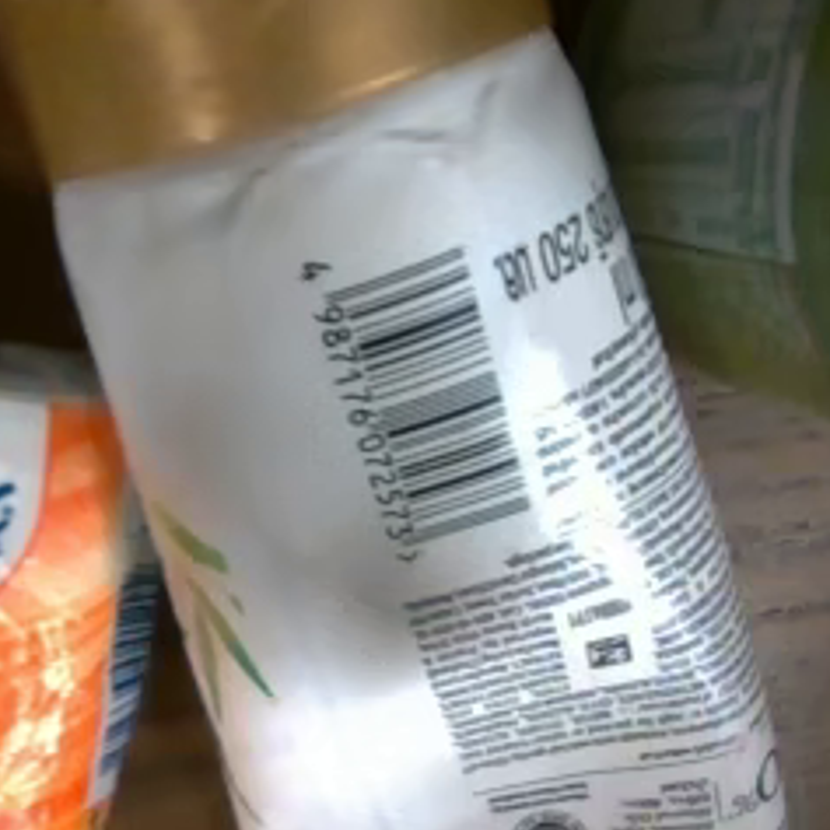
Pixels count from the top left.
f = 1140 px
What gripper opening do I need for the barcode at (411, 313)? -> It measures about 11 mm.
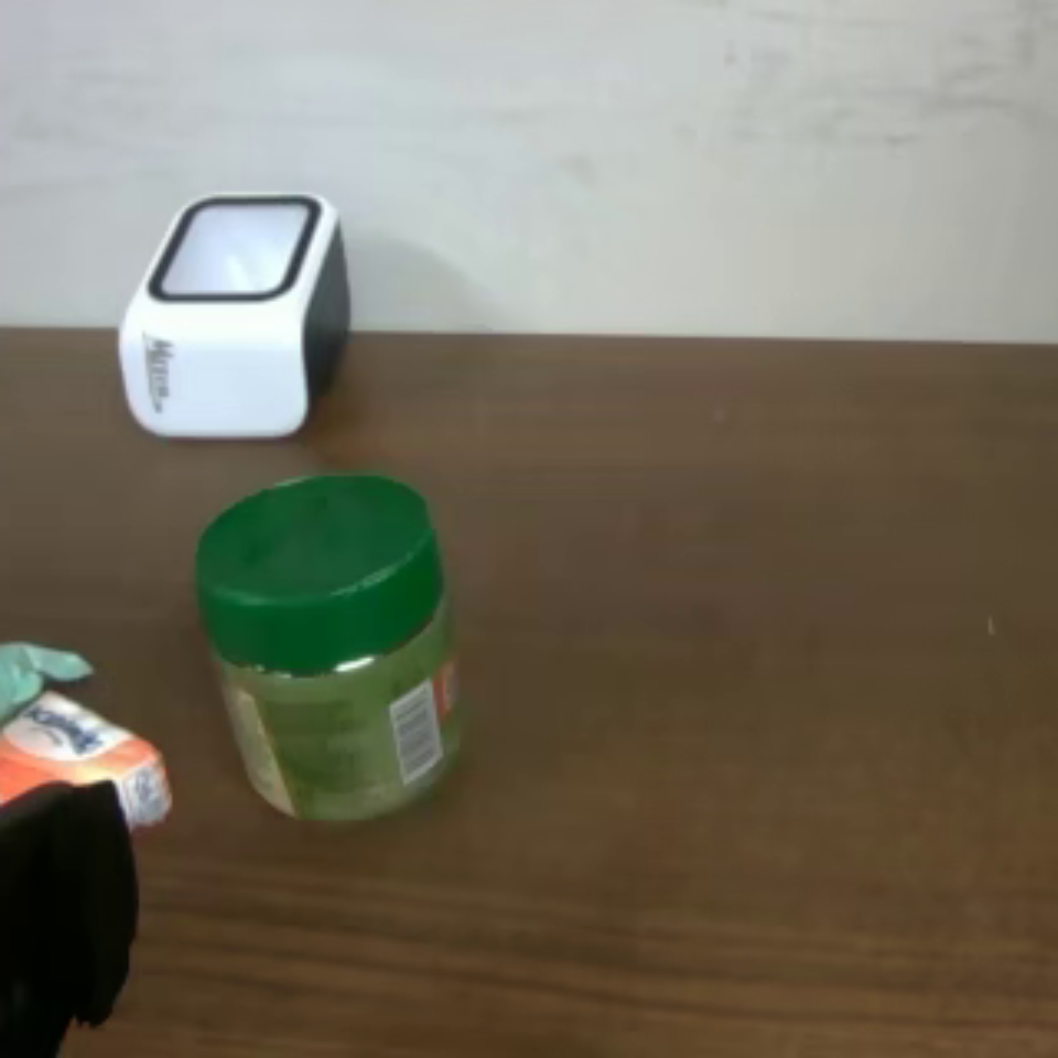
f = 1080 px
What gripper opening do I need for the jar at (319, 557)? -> It measures about 62 mm.
